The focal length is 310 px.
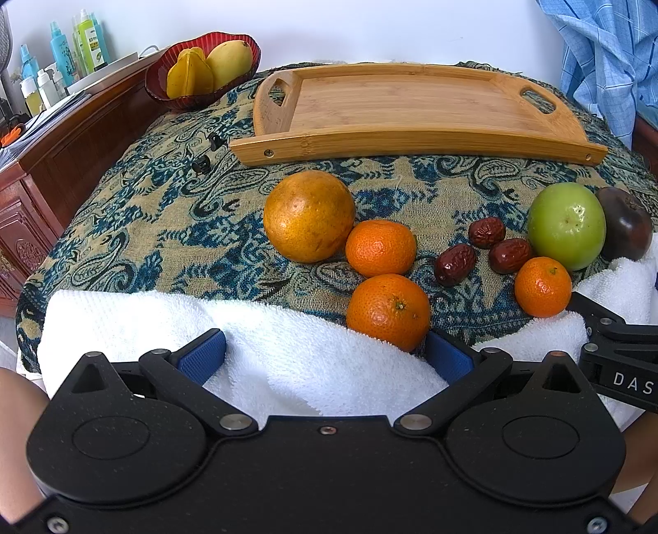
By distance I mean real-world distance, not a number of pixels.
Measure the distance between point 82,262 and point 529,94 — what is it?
58.4 cm

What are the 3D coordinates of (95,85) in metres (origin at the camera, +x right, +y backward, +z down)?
(-0.403, -0.353, -0.302)

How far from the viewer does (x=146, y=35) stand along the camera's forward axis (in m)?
0.519

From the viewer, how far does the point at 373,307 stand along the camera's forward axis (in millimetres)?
136

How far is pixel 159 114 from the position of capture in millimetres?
487

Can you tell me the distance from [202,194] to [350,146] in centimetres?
12.9

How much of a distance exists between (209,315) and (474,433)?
131 millimetres

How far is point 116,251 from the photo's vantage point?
0.703 feet

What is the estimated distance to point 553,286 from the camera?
0.134m

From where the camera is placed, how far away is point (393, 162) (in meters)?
0.235

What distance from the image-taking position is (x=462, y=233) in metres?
0.187

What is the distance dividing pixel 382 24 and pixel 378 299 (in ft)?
2.246

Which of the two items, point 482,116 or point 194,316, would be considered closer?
point 194,316

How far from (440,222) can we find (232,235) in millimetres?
141

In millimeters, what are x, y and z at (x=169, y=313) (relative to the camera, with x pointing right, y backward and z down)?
(-85, -149, 30)

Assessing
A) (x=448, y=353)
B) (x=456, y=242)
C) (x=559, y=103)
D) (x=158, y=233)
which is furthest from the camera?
(x=559, y=103)

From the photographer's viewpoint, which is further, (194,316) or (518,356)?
(194,316)

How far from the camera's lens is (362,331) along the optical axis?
5.37 inches

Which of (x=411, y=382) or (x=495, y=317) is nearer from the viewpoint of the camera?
(x=411, y=382)

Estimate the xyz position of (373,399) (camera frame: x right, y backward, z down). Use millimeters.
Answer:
(19, -112, 56)

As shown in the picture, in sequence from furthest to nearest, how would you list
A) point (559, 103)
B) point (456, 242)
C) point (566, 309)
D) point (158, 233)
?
point (559, 103) > point (158, 233) > point (456, 242) > point (566, 309)

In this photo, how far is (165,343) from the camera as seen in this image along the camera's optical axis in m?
0.139

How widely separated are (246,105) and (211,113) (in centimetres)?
6.5
